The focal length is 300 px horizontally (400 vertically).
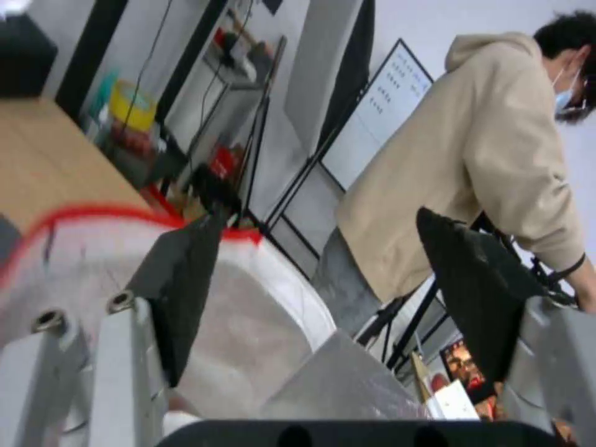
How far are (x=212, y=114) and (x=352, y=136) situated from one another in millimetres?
1107

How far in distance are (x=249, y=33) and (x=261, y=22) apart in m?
0.108

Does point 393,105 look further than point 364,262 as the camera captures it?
Yes

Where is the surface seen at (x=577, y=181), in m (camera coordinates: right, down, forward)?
(2.126, -0.239, 2.277)

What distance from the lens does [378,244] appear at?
2.897 feet

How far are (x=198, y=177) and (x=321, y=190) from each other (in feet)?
3.345

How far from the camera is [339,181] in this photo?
7.885 feet

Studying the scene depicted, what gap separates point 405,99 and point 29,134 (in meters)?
2.102

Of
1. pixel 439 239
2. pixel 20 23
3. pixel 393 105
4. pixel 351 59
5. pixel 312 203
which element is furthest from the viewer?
pixel 312 203

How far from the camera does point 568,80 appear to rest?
0.813 metres

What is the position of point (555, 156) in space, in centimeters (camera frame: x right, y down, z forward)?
(55.1, -10.7, 64.0)

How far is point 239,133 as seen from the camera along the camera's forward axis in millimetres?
2589

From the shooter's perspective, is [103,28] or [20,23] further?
[103,28]

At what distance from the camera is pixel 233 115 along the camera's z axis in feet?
6.870

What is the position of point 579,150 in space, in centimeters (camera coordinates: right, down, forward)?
(210.8, -40.9, 223.9)

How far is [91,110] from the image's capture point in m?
0.870

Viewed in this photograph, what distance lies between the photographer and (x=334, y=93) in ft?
4.580

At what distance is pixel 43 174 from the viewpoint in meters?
0.498

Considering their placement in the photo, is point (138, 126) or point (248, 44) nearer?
point (138, 126)

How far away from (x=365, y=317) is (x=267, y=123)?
1879 millimetres

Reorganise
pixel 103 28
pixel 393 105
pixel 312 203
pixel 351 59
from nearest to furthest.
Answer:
1. pixel 103 28
2. pixel 351 59
3. pixel 393 105
4. pixel 312 203

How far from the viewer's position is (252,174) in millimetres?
2625

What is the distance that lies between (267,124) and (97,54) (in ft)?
6.169
